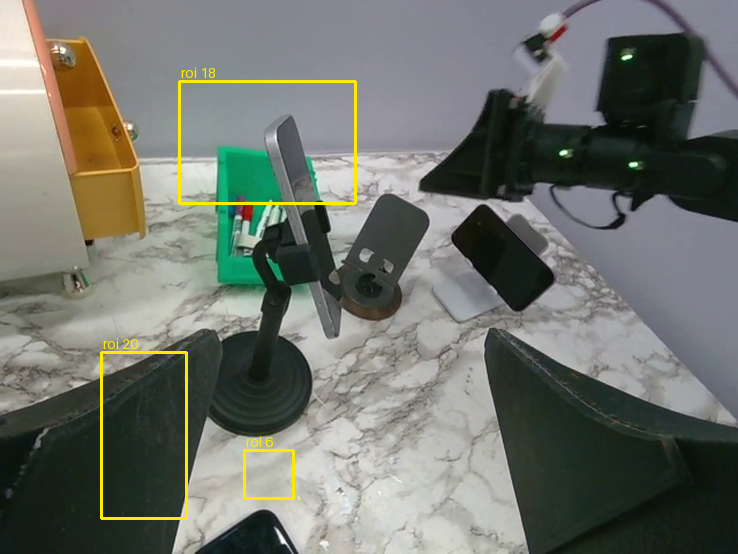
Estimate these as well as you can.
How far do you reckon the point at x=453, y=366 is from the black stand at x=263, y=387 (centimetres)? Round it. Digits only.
23
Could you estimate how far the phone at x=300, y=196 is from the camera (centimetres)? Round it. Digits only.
28
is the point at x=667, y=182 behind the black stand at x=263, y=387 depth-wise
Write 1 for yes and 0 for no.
0
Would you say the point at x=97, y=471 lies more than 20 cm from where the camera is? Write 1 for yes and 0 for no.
0
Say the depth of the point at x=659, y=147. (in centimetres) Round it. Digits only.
34
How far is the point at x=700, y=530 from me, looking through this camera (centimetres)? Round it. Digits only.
6
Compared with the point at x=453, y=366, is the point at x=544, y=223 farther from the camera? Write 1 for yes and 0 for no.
1
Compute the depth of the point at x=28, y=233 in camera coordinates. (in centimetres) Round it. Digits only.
35
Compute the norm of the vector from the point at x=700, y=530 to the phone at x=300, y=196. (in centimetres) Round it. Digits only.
26
